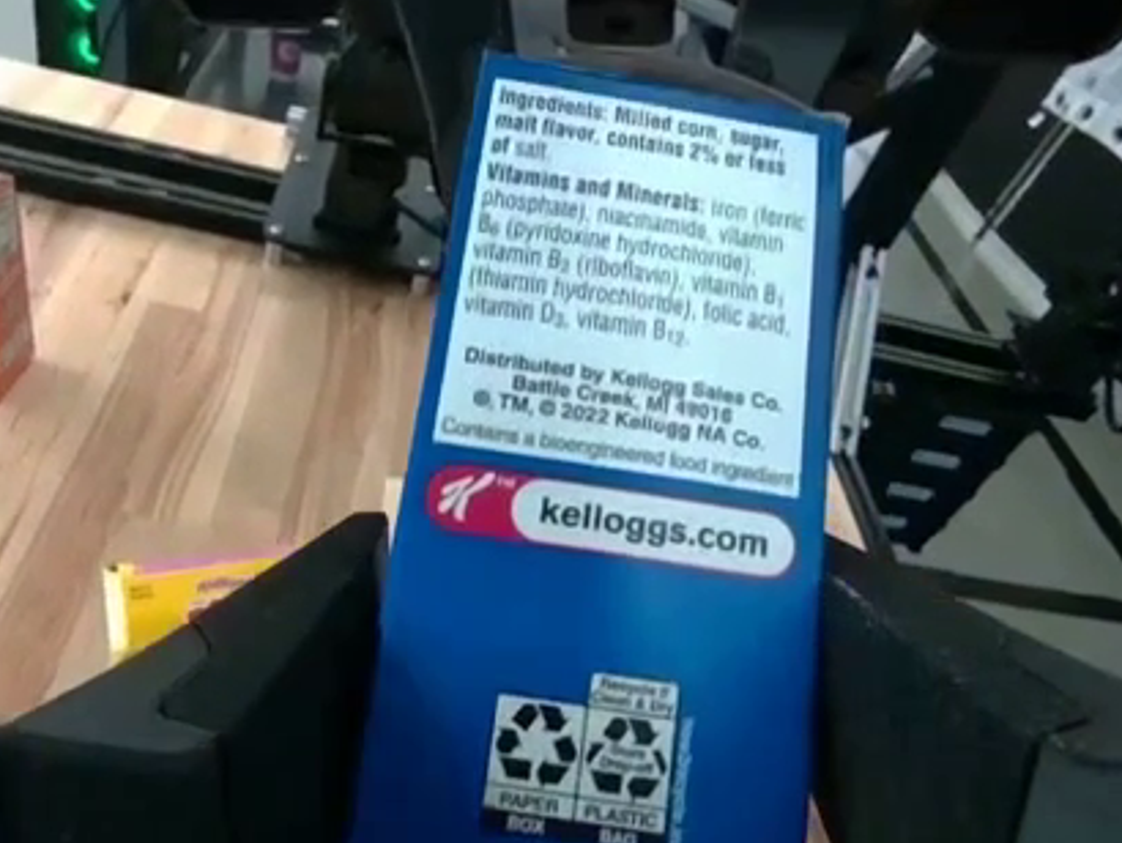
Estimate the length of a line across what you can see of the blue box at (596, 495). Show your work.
Physical size ≈ 4.2 cm
Edge pixels: (409, 468), (823, 528)
Size in pixels = √((823 - 409)² + (528 - 468)²) = 418 px
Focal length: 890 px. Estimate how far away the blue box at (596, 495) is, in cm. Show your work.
Distance from the camera = focal length × physical size / size in pixels = 890 × 4.2 / 418 = 8.9 cm
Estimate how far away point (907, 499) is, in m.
0.825
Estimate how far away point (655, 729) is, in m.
0.085
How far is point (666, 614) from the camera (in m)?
0.087
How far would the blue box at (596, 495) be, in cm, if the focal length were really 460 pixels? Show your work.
Distance from the camera = focal length × physical size / size in pixels = 460 × 4.2 / 418 = 4.6 cm
